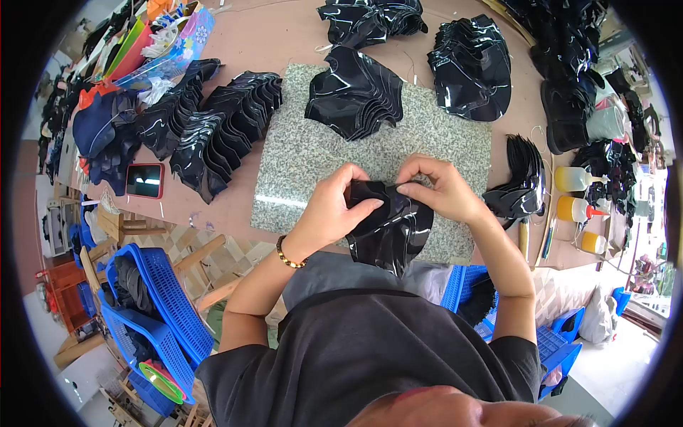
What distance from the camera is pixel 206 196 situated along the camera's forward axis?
342 mm

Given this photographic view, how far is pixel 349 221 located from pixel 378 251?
8.5 cm

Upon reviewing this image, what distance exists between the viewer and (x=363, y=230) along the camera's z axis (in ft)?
1.120

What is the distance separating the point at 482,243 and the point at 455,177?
11.7cm

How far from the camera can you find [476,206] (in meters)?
0.249

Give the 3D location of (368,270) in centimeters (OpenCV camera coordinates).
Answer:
(3.8, 9.7, 37.0)

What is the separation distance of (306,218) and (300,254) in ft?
0.158

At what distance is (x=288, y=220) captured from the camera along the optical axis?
342 mm

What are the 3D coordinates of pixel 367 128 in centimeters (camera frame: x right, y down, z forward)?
(2.9, -11.7, 28.0)

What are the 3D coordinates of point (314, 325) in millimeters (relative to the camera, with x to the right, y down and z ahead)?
(-37, 127, 226)

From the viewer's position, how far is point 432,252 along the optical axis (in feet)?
1.146

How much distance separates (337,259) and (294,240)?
0.143 metres

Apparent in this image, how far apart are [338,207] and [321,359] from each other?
0.580 feet

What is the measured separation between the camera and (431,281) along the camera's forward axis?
397 mm

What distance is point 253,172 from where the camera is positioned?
0.354 metres

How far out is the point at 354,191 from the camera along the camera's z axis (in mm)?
294

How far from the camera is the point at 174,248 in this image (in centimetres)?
99.5
